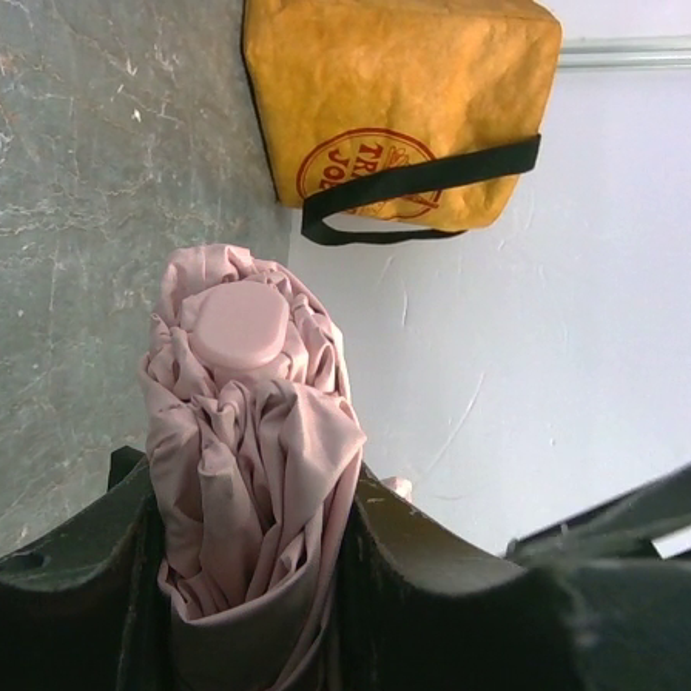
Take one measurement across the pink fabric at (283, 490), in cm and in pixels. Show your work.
Actual size ≈ 3.1 cm
Edge pixels: (158, 501), (354, 484)
Size in pixels = √((354 − 158)² + (501 − 484)²) = 197 px
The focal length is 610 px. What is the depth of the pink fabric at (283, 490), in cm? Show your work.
Distance from the camera = focal length × actual size / size in pixels = 610 × 3.1 / 197 = 9.6 cm
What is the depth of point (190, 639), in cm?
9.0
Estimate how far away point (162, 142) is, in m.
0.39
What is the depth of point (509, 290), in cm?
81.4
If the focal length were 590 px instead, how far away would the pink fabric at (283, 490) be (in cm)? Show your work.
Distance from the camera = focal length × actual size / size in pixels = 590 × 3.1 / 197 = 9.3 cm
